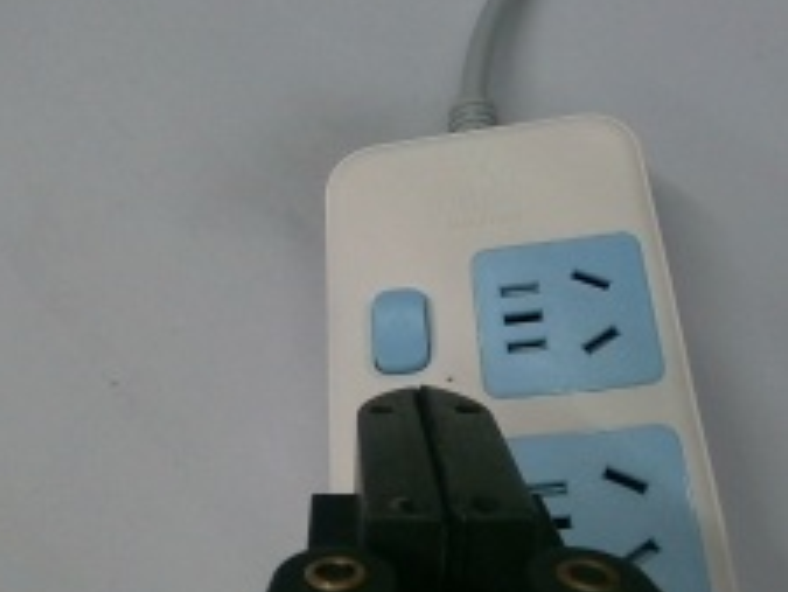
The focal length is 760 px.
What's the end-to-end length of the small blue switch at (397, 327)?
0.7 in
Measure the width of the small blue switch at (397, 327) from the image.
0.5 in
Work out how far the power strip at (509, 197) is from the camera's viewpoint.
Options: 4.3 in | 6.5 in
6.5 in
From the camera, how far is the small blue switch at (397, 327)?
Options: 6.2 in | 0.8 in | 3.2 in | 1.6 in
6.2 in
